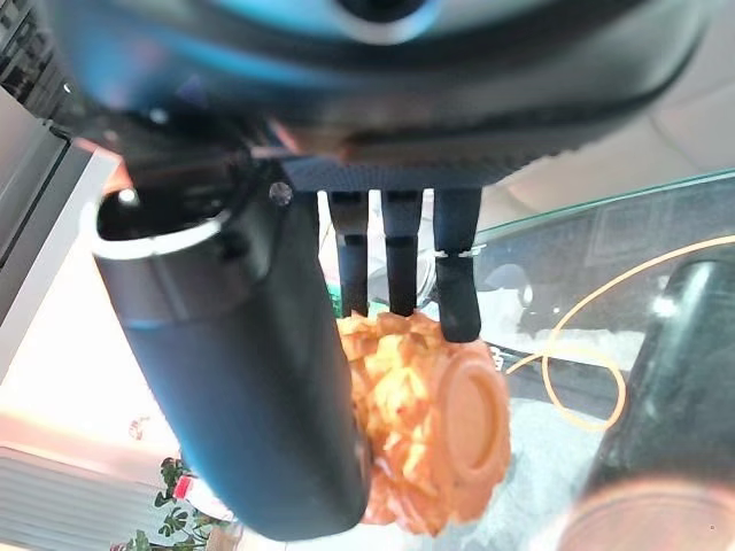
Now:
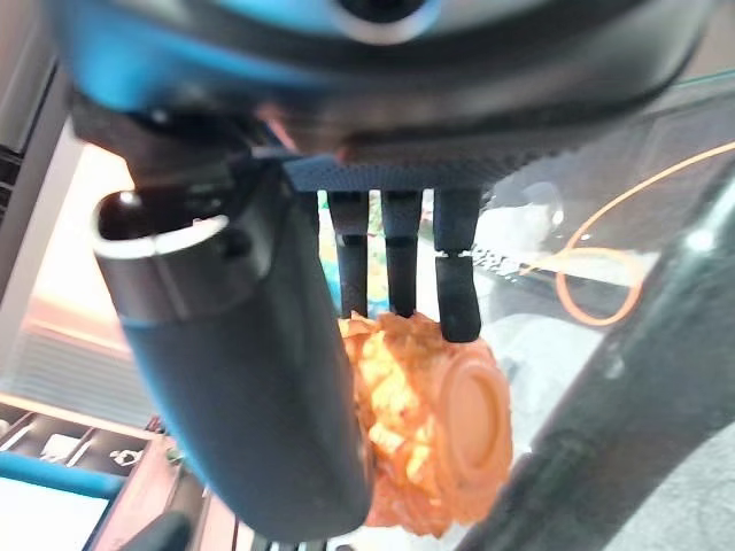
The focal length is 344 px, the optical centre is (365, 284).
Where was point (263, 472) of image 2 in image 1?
on the gripper
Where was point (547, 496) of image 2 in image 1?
out of view
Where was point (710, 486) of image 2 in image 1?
out of view
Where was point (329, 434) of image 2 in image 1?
on the gripper
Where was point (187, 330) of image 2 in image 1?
on the gripper
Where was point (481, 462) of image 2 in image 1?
moved
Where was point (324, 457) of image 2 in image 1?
on the gripper
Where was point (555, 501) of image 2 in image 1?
out of view
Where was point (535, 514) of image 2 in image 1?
out of view
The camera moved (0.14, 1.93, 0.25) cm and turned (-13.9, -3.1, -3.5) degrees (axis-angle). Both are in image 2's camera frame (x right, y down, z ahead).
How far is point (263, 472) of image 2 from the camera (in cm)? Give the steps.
Match in image 1: it moves with the camera, so can't triangulate
Estimated depth ≈ 6.1 cm
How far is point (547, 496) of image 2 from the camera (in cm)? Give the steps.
Match in image 1: out of view, so can't triangulate
Estimated depth ≈ 19.9 cm
